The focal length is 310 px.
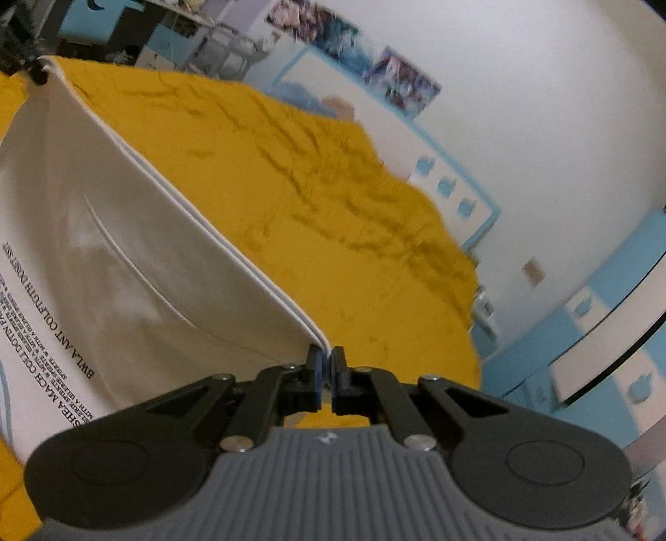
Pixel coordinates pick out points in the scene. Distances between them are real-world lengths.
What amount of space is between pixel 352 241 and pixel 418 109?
120.5 cm

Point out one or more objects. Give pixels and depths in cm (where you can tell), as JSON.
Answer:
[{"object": "yellow sheet", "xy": [341, 199], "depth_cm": 111.6}, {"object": "white garment", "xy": [104, 249]}]

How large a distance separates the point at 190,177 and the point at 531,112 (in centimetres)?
184.8

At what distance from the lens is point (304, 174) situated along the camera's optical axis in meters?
1.061

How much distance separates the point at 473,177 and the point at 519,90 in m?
0.654

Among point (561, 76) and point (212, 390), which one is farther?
point (561, 76)

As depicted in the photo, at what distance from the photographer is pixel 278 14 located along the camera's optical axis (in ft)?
4.930

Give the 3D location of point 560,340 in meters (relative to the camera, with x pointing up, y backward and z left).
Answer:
(-0.367, -1.515, -1.417)

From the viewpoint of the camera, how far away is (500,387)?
5.629 feet

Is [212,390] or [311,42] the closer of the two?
[212,390]

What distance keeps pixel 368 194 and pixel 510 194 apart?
1003 millimetres

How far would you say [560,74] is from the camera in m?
1.178

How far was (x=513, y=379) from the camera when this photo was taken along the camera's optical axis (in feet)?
5.458

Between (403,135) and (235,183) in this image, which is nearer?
(235,183)

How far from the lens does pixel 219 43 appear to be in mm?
1318

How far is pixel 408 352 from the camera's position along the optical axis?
0.676 m

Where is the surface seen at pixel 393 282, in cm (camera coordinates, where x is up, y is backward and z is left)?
(-0.6, -89.9, -18.5)

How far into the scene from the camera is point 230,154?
31.00 inches
